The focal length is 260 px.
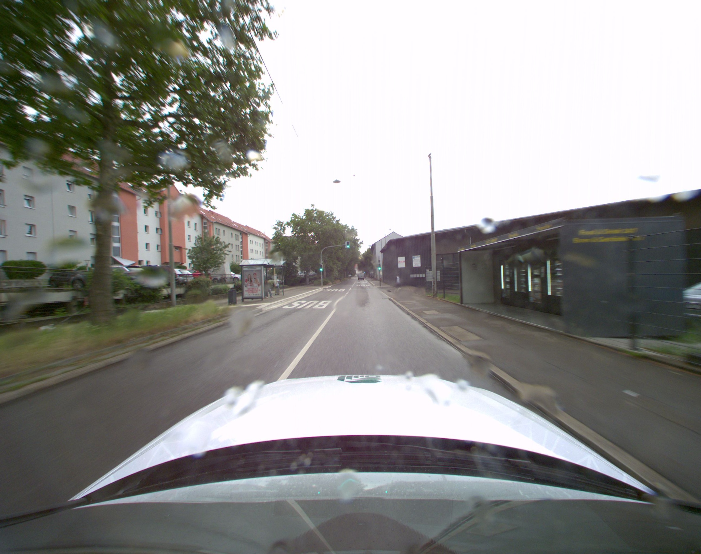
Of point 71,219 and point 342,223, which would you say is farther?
point 342,223

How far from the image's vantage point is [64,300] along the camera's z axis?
1145 cm

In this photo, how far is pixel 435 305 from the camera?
1210 cm

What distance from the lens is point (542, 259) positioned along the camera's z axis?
855 cm

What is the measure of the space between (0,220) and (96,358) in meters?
32.6

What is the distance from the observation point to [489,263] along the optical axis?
11.8m

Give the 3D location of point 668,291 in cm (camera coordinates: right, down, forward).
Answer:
(678, 34, 569)

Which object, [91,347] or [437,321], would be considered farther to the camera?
[437,321]

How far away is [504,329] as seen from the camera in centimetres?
659

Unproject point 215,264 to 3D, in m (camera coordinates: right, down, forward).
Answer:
(-11.44, -0.85, 21.40)

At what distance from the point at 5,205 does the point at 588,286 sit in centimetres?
4081

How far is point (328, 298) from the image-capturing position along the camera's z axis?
60.0 feet

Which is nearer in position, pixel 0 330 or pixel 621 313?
pixel 621 313

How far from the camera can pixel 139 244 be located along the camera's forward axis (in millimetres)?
38643

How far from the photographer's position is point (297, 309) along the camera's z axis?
41.1 feet

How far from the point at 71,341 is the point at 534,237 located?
12.1m

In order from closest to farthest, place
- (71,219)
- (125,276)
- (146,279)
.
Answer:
(125,276), (146,279), (71,219)

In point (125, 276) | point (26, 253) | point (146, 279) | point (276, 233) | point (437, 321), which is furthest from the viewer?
point (276, 233)

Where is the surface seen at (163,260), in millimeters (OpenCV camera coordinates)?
(-30970, -2391, 42352)

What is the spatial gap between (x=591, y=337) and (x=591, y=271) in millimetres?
1401

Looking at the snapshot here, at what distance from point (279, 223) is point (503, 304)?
150ft

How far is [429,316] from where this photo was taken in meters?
9.33

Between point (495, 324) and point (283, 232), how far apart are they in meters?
47.5
